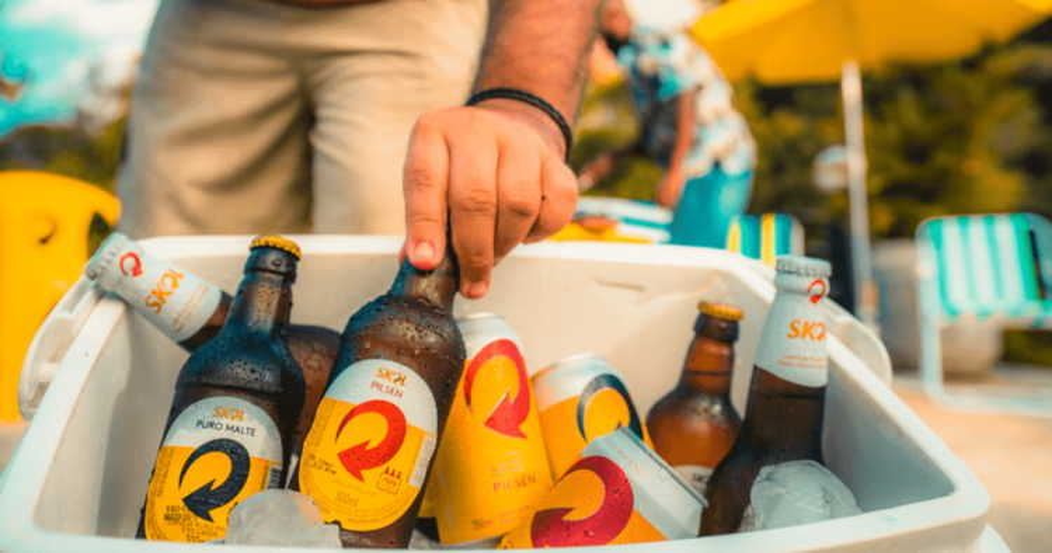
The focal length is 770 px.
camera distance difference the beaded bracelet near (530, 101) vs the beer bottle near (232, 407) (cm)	11
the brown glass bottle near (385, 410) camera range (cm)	39
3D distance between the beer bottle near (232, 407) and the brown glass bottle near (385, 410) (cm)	9
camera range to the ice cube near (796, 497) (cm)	40
